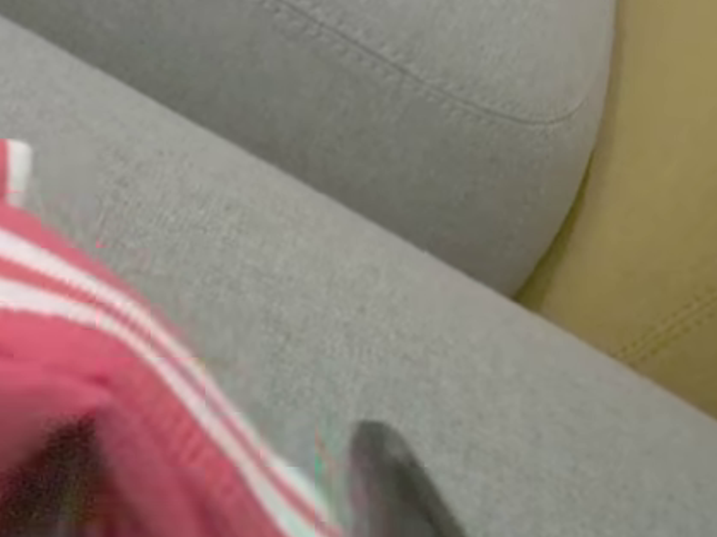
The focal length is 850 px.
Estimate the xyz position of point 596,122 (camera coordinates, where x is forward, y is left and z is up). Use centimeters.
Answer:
(45.5, -11.4, 7.0)

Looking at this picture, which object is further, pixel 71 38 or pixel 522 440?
pixel 71 38

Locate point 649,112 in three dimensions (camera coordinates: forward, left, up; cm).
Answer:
(44.8, -13.6, 7.3)

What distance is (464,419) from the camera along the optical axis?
0.705 ft

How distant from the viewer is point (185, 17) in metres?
0.36

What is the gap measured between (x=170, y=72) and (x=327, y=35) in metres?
0.07

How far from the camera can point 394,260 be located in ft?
0.84

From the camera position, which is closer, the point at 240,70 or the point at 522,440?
the point at 522,440

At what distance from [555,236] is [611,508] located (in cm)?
25.4

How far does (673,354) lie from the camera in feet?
1.30

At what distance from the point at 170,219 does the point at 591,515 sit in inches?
5.04

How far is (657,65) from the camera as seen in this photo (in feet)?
1.53

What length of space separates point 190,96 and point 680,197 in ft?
0.71

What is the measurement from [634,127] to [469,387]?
269 millimetres

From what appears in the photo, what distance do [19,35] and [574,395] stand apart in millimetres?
190

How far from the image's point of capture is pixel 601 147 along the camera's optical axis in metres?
0.47

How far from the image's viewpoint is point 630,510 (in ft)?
0.74

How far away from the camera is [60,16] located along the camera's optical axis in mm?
357

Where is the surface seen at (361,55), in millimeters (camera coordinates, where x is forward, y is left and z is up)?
(380, 0, 89)

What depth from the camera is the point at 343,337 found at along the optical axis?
213mm
